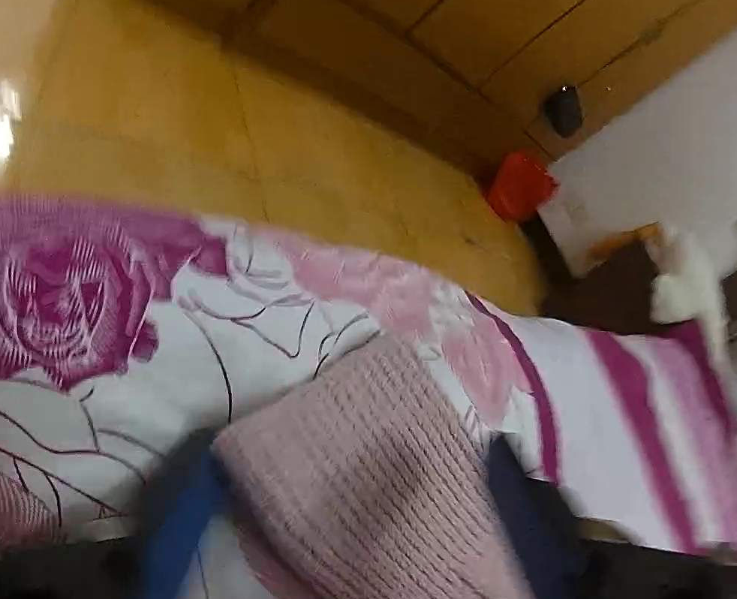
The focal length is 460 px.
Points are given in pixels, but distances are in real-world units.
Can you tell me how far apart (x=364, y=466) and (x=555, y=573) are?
64mm

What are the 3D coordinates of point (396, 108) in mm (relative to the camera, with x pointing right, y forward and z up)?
(104, 1560, 688)

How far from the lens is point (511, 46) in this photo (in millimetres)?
1403

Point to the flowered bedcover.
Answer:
(34, 304)

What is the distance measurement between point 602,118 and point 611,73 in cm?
30.3

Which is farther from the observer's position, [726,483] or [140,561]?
[726,483]

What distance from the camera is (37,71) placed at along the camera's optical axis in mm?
684

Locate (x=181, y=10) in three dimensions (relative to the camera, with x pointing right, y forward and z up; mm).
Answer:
(-515, 1029, 815)

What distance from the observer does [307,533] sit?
0.335 ft

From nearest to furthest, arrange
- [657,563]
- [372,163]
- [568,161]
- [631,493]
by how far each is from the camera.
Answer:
[657,563] → [631,493] → [372,163] → [568,161]

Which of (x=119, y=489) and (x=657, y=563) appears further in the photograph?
(x=119, y=489)

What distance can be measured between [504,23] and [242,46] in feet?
2.807

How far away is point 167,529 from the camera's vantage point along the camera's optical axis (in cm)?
7.2

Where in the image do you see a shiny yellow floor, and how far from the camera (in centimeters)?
(131,100), 84.6 centimeters

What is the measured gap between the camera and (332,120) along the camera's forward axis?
1.431 metres

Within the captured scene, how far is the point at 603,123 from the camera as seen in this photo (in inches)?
75.88

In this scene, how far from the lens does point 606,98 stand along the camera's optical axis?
1.758m

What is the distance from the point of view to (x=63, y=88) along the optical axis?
2.354 ft

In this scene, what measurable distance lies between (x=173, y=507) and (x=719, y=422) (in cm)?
163.7
